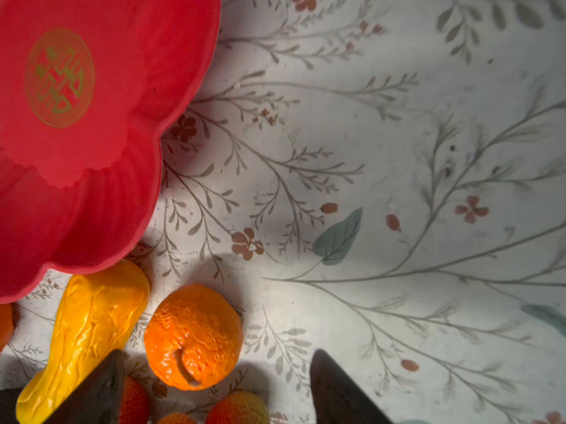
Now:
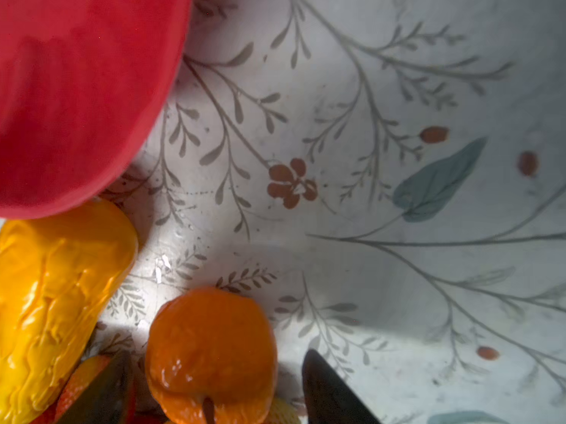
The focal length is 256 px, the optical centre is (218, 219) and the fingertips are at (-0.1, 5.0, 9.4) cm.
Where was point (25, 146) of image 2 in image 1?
[86, 232]
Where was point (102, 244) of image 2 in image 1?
[126, 288]
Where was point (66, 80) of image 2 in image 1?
[108, 191]
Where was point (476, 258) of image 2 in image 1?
[379, 289]
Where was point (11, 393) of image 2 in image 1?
[66, 393]
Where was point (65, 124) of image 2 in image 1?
[107, 216]
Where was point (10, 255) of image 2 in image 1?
[73, 297]
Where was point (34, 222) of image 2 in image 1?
[88, 276]
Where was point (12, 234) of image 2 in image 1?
[75, 284]
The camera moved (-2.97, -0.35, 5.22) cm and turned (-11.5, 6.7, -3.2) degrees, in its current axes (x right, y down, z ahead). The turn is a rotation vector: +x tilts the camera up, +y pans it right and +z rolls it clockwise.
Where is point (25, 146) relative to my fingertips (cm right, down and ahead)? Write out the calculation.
In image 1: (86, 232)
Lens distortion: small, but non-square pixels can throw off triangulation
Estimated depth ~ 7.9 cm
Right of the camera ~ -6.0 cm
Down from the camera ~ -2.1 cm
From the fingertips = (right, down, depth) - fingertips = (-6.0, -2.1, 7.9) - (-0.1, 5.0, 9.4) = (-5.9, -7.1, -1.5) cm
Would the fingertips close on that exact spot? no
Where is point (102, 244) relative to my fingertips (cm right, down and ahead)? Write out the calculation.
In image 1: (126, 288)
Lens distortion: small, but non-square pixels can throw off triangulation
Estimated depth ~ 8.9 cm
Right of the camera = (x - centre x) * depth / focal length = (102 - 218) * 8.9 / 256 = -4.0 cm
Down from the camera = (y - centre y) * depth / focal length = (244 - 219) * 8.9 / 256 = 0.9 cm
From the fingertips = (right, down, depth) - fingertips = (-4.0, 0.9, 8.9) - (-0.1, 5.0, 9.4) = (-3.9, -4.1, -0.5) cm
Would the fingertips close on that exact spot? no
